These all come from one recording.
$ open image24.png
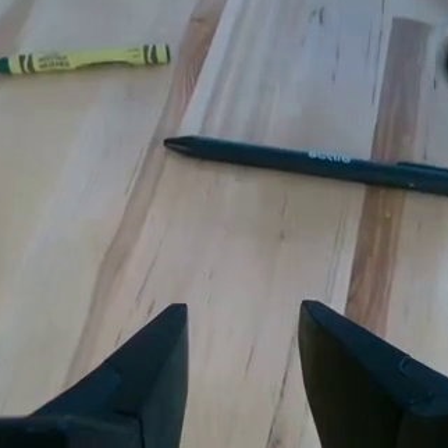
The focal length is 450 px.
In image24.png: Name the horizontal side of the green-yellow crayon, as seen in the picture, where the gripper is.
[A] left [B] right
[B]
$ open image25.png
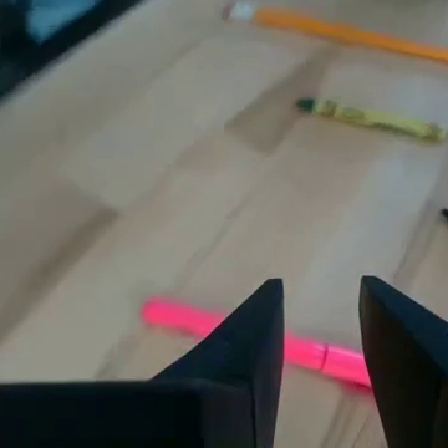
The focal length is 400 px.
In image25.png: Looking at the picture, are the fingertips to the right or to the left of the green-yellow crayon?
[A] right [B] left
[B]
